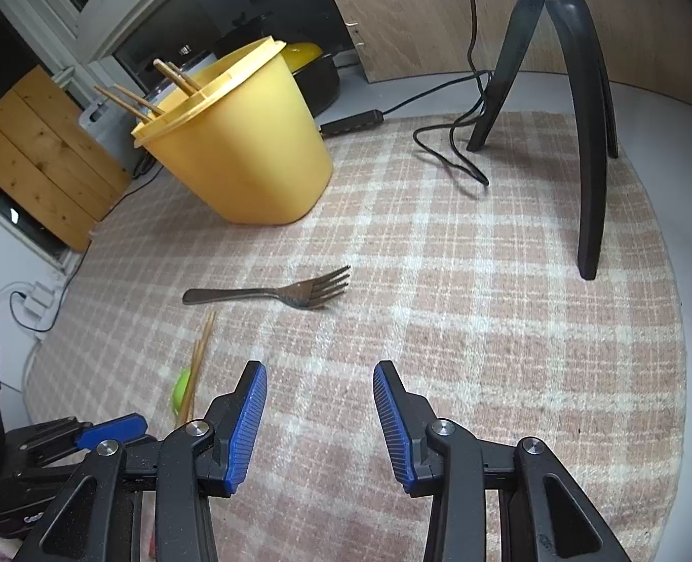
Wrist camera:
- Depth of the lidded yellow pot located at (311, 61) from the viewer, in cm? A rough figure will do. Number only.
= 31
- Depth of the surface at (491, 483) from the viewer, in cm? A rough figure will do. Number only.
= 6
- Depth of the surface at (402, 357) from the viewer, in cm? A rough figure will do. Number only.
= 17
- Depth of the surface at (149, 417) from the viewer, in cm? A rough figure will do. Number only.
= 21
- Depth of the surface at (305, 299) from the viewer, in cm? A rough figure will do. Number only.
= 22
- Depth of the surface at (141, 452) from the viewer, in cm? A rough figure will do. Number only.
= 6
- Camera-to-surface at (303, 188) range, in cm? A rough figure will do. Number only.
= 25
